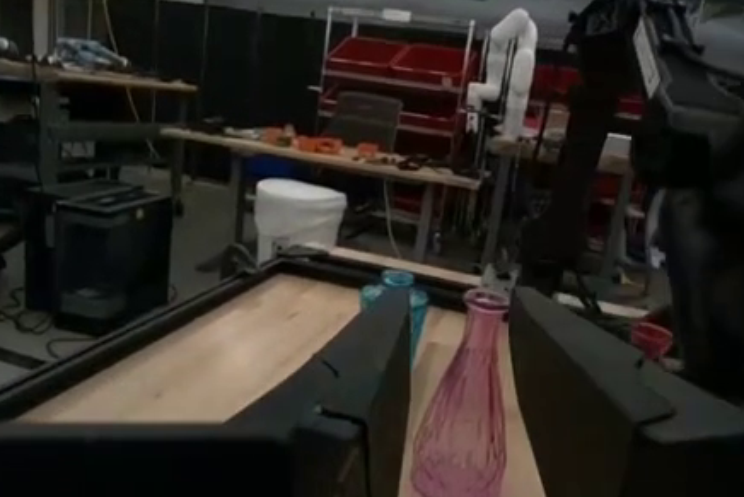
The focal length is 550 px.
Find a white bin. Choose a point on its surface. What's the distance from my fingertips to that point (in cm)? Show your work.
Where the fingertips would meet: at (467, 317), depth: about 11.0 cm
White bin: at (297, 207), depth: about 260.8 cm
Ahead = object depth - fingertip depth = 260.8 - 11.0 = 249.8 cm
Right of the fingertips: about -57.0 cm
Down from the fingertips: about -8.0 cm
Distance = sqrt(ahead^2 + right^2 + down^2) = sqrt(249.8^2 + (-57.0)^2 + (-8.0)^2) = 256.3 cm
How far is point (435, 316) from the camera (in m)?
0.724
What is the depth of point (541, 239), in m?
0.703
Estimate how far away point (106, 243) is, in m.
2.202
